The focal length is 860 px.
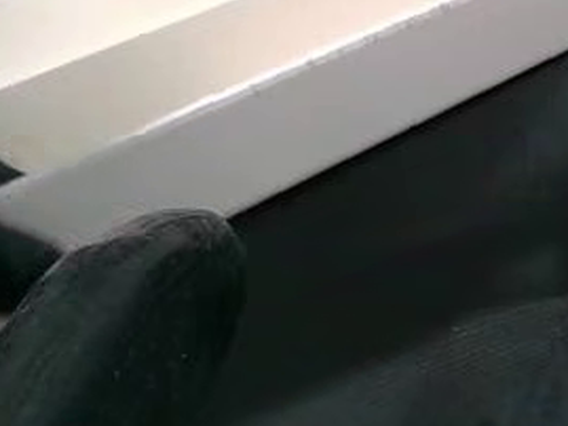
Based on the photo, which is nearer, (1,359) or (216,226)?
(1,359)

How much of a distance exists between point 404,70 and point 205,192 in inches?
2.34

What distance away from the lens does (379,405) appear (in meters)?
0.175

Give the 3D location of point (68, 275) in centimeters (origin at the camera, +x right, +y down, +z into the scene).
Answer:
(-1.9, 0.5, 8.0)

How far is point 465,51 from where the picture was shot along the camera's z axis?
22.6 cm

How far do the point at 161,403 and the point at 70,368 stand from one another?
0.038ft

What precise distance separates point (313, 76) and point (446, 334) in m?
0.069

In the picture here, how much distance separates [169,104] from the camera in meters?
0.248

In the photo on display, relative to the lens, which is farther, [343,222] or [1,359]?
[343,222]

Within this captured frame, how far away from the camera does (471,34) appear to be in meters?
0.223

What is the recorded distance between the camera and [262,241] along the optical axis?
217 millimetres

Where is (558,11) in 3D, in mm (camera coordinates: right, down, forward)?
(78, -58, 234)

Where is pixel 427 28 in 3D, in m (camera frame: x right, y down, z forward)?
(0.037, -0.047, 0.214)

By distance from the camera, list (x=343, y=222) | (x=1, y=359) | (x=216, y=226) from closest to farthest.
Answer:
(x=1, y=359) → (x=216, y=226) → (x=343, y=222)

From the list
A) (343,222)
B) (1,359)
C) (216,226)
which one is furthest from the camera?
(343,222)

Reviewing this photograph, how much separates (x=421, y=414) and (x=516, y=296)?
0.035 metres

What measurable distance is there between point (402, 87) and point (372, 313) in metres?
0.064

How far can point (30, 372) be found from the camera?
0.225 feet

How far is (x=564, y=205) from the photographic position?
203 mm

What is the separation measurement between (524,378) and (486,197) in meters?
0.056

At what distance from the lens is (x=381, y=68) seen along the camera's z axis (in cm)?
21.5

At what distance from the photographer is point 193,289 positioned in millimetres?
87
